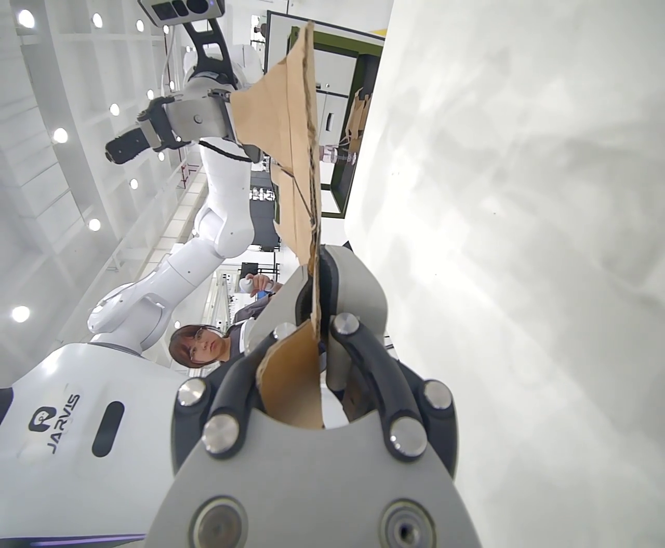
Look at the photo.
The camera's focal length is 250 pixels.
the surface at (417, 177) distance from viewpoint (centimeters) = 38
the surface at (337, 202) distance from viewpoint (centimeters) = 121
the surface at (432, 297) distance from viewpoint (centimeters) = 35
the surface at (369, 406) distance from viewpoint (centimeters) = 7
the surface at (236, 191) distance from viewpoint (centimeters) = 46
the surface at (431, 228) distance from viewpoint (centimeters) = 35
